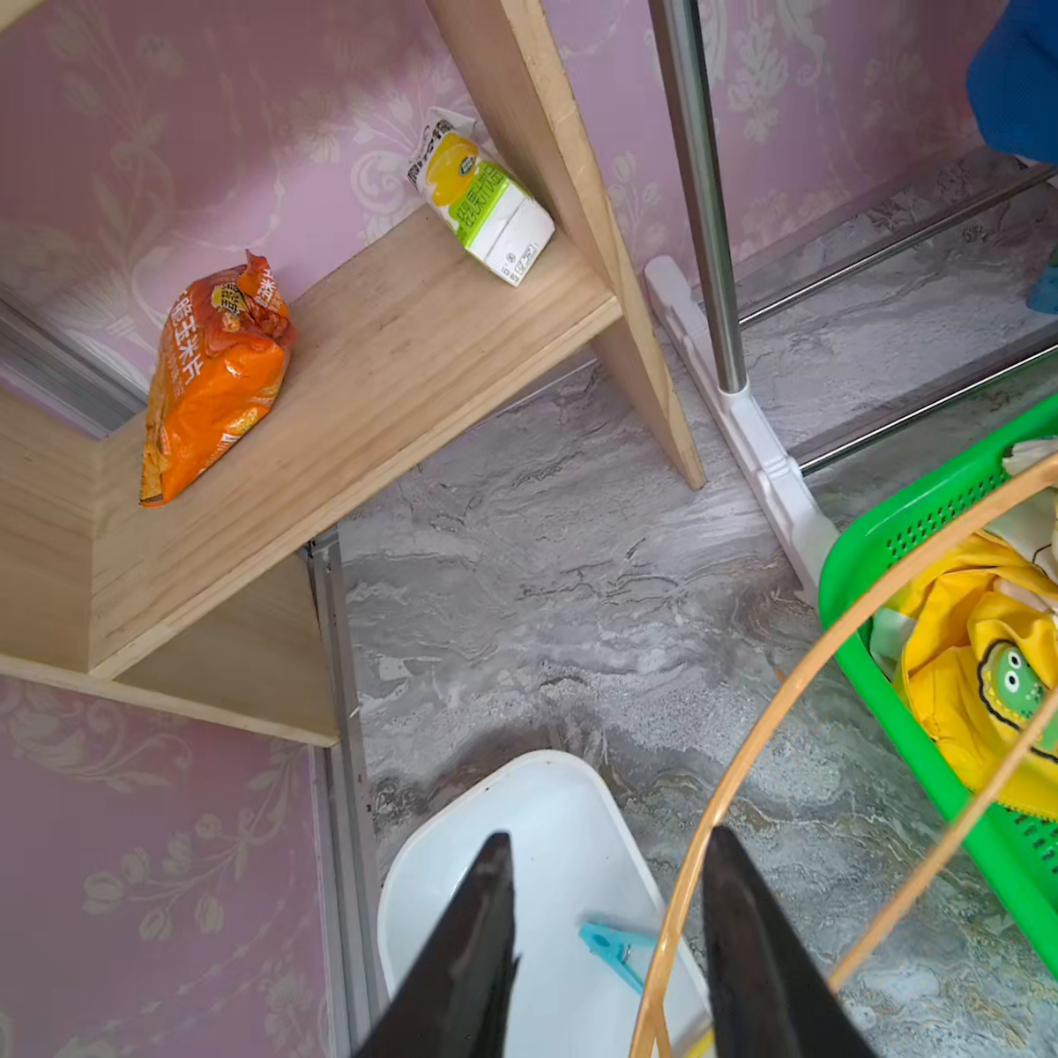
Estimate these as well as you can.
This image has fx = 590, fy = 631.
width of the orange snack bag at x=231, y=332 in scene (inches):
3.0
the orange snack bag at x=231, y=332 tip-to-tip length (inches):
6.2
